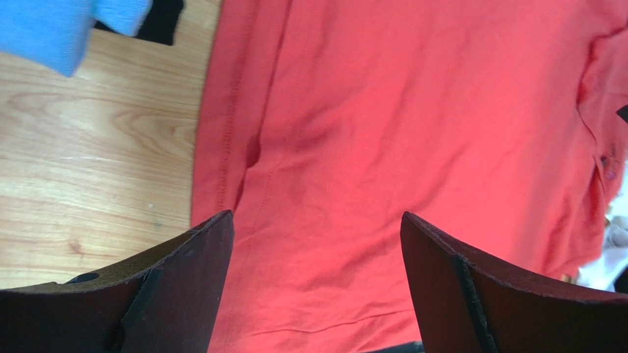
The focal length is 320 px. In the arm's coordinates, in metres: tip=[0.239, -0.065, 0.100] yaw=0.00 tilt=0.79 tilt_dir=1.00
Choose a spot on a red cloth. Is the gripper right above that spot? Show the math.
Red cloth: pixel (426, 107)
Going straight down, the gripper lands at: (254, 178)
Error right in the image ≈ 0.163 m
Error up in the image ≈ 0.051 m
Image right, in the arm's axes = (cos(yaw), sin(yaw)) = (cos(0.00), sin(0.00)) = (1.000, 0.000)
Image up, in the arm's axes = (-sin(yaw), cos(yaw)) = (0.000, 1.000)
Move = error right · image right + error up · image up = 0.163 · (1.000, 0.000) + 0.051 · (0.000, 1.000) = (0.163, 0.051) m
Goal = tip + move = (0.239, -0.065) + (0.163, 0.051) = (0.402, -0.014) m
Length of the move = √(0.163² + 0.051²) = 0.171 m
Lined up (within 0.02 m)? 0.171 ≥ 0.02, so no
